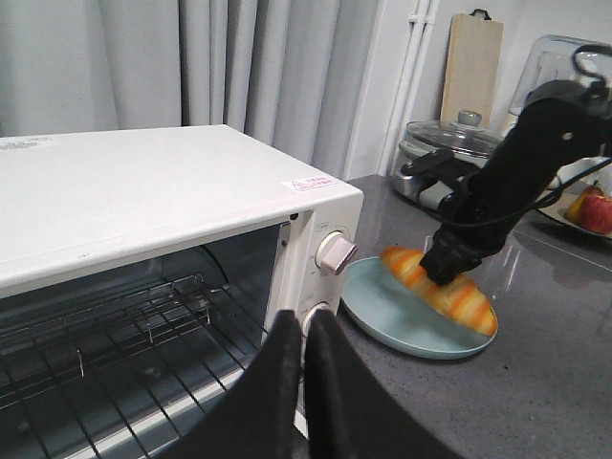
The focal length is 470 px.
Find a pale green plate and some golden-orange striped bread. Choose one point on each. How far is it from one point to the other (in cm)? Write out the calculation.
Pale green plate: pixel (392, 315), depth ≈ 57.6 cm
Golden-orange striped bread: pixel (457, 300), depth ≈ 51.9 cm
Difference across the image ≈ 6.7 cm
Depth difference = 57.6 - 51.9 = 5.7 cm
Straight-line distance = √(difference across the image² + depth difference²) = √(6.7² + 5.7²) = 8.8 cm
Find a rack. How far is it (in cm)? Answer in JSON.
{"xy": [113, 378], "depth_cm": 39.6}
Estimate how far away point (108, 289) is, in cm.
45.8
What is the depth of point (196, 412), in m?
0.368
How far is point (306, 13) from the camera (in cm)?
82.2
